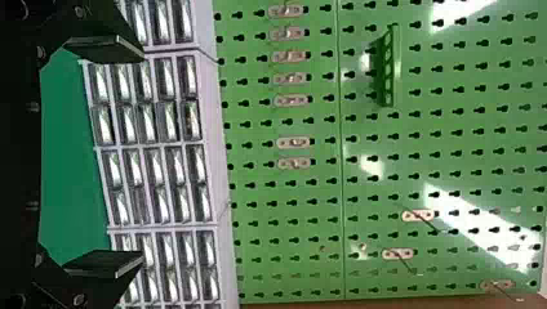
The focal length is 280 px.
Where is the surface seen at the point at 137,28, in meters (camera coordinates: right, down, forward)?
(-0.246, -0.231, 0.496)

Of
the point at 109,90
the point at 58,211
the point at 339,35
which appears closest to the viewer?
the point at 58,211

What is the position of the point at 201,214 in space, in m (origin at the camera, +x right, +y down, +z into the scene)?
(-0.145, 0.114, 0.555)

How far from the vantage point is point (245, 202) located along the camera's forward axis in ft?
2.289

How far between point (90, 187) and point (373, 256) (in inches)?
25.78

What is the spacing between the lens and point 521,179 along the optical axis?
2.168ft

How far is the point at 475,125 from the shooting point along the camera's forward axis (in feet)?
2.120

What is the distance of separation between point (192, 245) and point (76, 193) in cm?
22.6

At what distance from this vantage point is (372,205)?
2.249 feet

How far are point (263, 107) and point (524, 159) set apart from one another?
63.0 cm

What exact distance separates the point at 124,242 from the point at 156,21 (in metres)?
0.435

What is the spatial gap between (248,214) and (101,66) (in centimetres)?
44.5

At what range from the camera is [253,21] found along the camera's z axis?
0.632 meters

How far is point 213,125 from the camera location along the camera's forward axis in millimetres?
581

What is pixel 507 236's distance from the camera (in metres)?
0.683

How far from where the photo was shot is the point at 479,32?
2.017ft

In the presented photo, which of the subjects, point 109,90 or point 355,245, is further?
point 355,245

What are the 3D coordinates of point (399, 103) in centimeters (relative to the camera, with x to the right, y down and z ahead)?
(26.0, -11.2, 58.1)

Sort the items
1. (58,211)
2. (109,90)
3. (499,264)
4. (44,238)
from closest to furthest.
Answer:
(44,238) < (58,211) < (109,90) < (499,264)

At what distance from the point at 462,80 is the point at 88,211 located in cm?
83.0

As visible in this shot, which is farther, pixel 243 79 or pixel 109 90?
pixel 243 79

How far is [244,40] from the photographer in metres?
0.638
